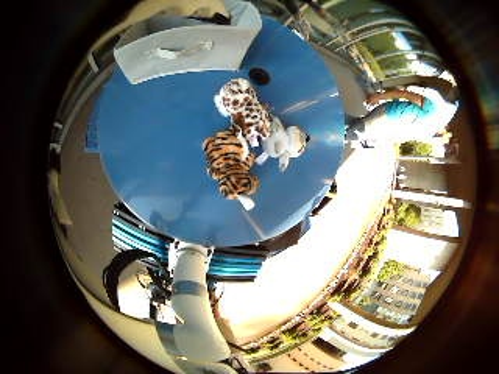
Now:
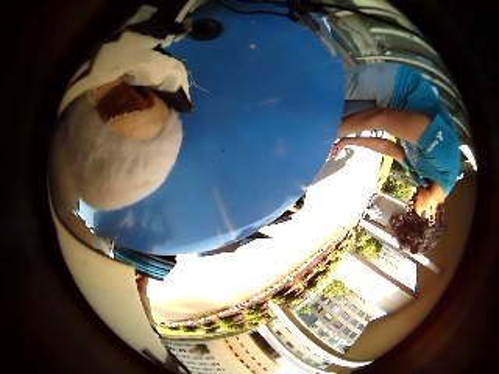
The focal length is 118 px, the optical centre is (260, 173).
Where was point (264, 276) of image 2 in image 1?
[319, 277]
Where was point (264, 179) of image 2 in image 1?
[319, 158]
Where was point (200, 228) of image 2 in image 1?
[294, 199]
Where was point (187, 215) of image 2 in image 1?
[287, 191]
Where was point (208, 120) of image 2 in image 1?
hidden
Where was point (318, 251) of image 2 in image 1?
[363, 235]
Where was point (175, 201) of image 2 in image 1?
[280, 182]
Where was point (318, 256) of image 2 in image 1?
[365, 240]
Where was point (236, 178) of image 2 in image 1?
[306, 160]
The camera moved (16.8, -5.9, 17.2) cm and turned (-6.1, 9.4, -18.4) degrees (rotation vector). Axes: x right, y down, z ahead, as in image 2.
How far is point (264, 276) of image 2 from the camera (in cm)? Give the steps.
Match in image 1: (319, 277)
Lens distortion: too large to triangulate
Estimated depth ≈ 271.4 cm
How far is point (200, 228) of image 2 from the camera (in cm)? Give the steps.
Match in image 1: (294, 199)
Lens distortion: too large to triangulate
Estimated depth ≈ 24.8 cm
